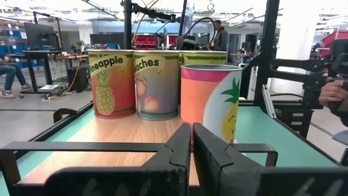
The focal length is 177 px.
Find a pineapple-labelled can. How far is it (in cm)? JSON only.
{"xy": [209, 101], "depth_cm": 16.7}
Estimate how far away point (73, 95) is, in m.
4.08
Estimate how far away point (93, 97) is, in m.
0.26
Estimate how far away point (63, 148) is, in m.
0.16
